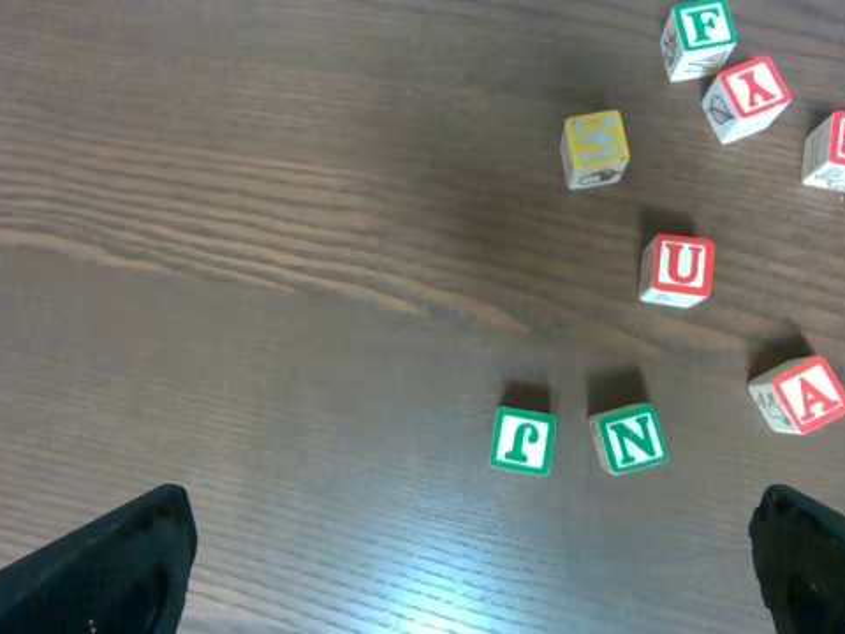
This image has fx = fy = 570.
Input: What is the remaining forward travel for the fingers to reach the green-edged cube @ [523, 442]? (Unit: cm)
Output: 15.9 cm
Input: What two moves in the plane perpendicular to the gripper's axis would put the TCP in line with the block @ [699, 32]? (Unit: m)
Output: right: 0.131 m, up: 0.076 m
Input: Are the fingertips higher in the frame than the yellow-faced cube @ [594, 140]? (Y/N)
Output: N
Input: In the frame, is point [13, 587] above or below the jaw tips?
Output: below
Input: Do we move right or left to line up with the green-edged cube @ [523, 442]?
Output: right
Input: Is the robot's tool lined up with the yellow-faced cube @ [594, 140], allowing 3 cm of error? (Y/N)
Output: N
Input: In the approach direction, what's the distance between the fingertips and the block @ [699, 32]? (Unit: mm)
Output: 286 mm
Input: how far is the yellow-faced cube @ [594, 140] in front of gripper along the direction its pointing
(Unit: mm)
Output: 251 mm
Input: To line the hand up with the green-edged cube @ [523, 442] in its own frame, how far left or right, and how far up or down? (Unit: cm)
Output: right: 2.9 cm, down: 11.0 cm
